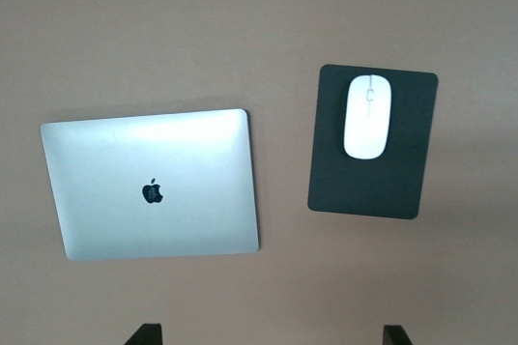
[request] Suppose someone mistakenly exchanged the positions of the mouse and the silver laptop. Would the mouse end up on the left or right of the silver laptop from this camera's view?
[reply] left
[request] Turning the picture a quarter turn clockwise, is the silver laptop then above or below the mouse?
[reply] above
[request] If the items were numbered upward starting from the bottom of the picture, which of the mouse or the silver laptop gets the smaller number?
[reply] the silver laptop
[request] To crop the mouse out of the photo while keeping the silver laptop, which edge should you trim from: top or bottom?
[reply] top
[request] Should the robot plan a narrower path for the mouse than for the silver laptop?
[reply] yes
